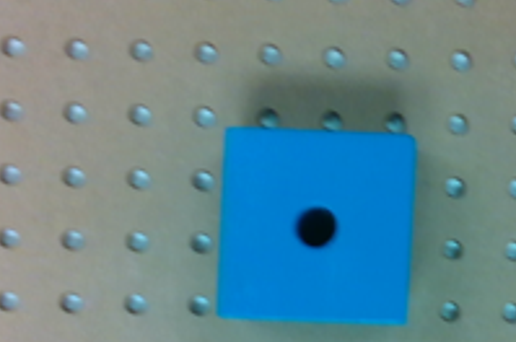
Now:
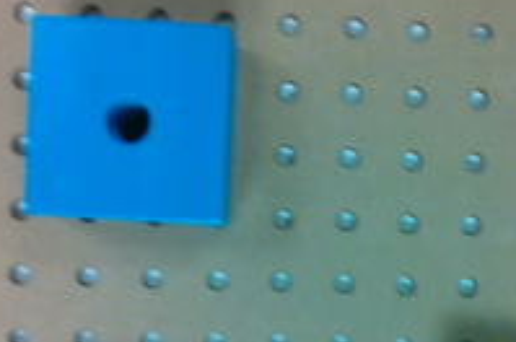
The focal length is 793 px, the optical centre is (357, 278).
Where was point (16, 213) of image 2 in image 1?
[195, 309]
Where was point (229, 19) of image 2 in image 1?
[399, 120]
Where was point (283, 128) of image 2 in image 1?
[450, 223]
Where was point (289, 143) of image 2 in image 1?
[455, 237]
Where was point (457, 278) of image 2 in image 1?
out of view
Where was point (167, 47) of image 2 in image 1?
[353, 156]
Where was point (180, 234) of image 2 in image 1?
[349, 327]
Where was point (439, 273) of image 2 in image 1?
out of view
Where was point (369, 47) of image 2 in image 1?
out of view
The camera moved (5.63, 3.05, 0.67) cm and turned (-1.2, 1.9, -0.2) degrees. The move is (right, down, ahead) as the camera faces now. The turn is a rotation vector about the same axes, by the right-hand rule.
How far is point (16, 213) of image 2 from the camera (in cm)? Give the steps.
Match in image 1: (195, 309)
Lens distortion: small
Without the rotation = (195, 309) rotated by (1.2, -1.9, 0.2) degrees = (167, 292)
Parallax in x = 167 - 16 = 151 px
Pixels from centre = 167 - 357 = -190 px
Depth = (focal length * move right - pixels from centre * move ahead) / parallax = (793 * 5.63 - (-190) * 0.67) / 151 = (4464.59 - (-127.3)) / 151 = 4591.89 / 151 = 30.4 cm
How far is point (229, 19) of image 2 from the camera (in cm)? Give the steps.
Match in image 1: (399, 120)
Lens distortion: small
Without the rotation = (399, 120) rotated by (1.2, -1.9, 0.2) degrees = (373, 103)
Parallax in x = 373 - 229 = 144 px
Pixels from centre = 373 - 357 = 16 px
Depth = (focal length * move right - pixels from centre * move ahead) / parallax = (793 * 5.63 - 16 * 0.67) / 144 = (4464.59 - 10.72) / 144 = 4453.87 / 144 = 30.9 cm
